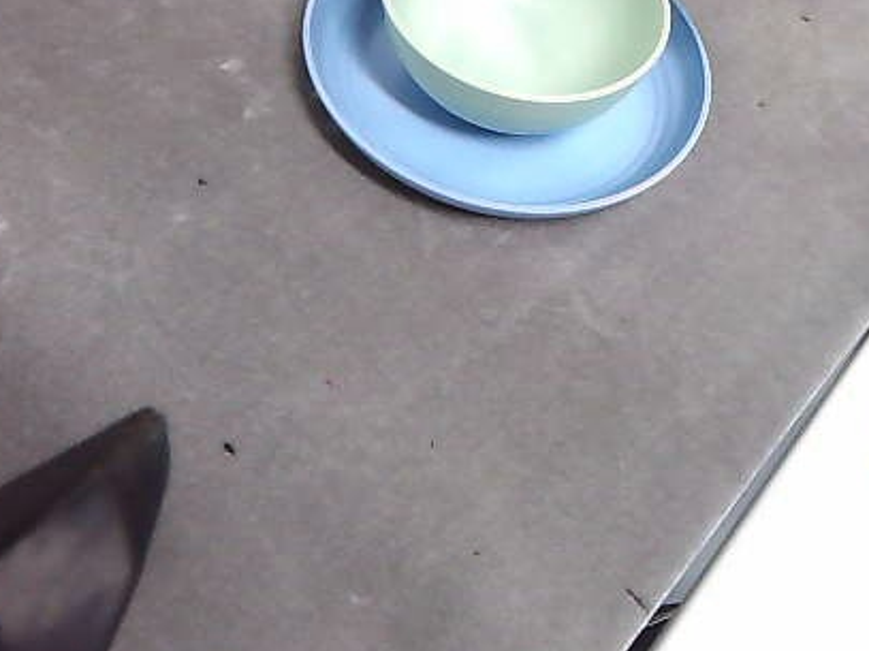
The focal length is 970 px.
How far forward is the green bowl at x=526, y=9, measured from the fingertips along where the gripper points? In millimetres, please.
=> 406 millimetres.
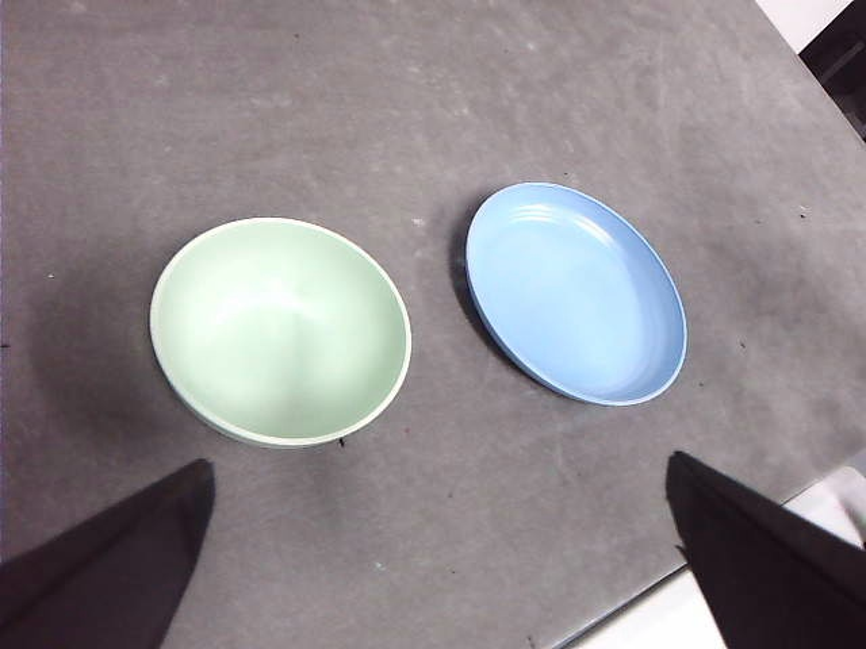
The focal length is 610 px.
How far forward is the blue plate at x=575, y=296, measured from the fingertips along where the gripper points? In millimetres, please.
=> 369 millimetres.
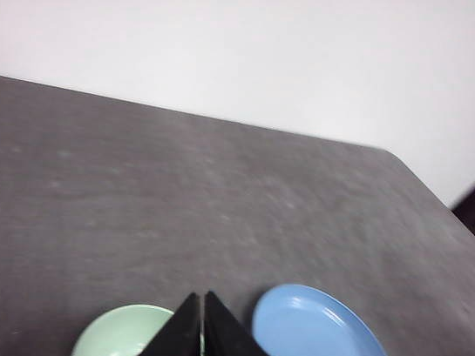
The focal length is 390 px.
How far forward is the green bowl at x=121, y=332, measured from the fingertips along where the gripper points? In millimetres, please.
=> 222 millimetres.
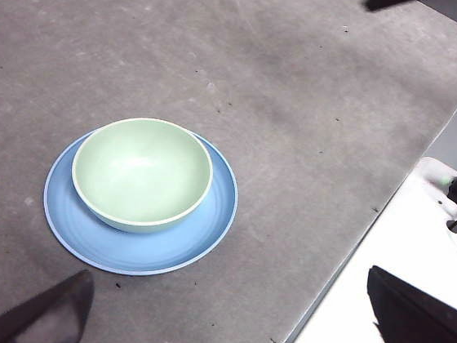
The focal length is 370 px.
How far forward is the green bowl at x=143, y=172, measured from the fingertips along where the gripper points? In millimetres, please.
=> 312 millimetres.
